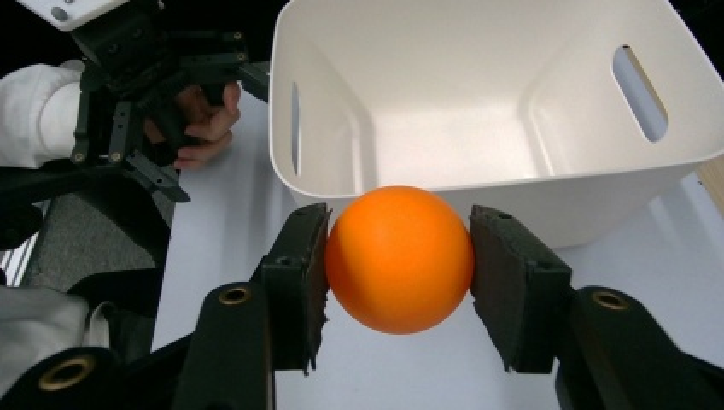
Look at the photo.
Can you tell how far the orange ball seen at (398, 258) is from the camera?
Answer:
approximately 84 millimetres
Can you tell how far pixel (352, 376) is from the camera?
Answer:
approximately 291 millimetres
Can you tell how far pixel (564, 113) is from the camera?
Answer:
approximately 356 millimetres
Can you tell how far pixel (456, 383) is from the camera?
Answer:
approximately 284 millimetres
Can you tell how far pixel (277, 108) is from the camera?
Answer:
approximately 235 millimetres
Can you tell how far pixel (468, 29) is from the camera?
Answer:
approximately 321 millimetres
